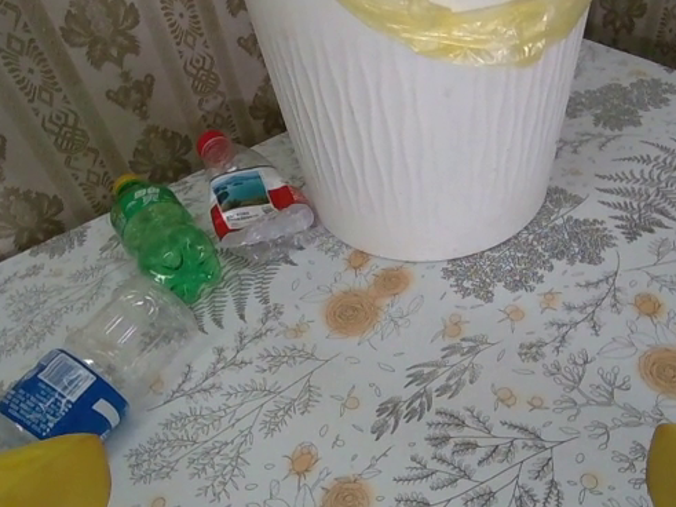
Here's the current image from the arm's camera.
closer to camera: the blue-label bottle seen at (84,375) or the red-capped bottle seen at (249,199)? The blue-label bottle
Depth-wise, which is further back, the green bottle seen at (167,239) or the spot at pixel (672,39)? The spot at pixel (672,39)
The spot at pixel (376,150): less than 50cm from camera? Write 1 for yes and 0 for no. 1
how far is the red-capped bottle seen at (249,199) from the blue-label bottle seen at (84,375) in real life 20.0cm
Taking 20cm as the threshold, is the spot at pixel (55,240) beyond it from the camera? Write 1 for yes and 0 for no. 1
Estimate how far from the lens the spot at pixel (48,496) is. 8.1cm
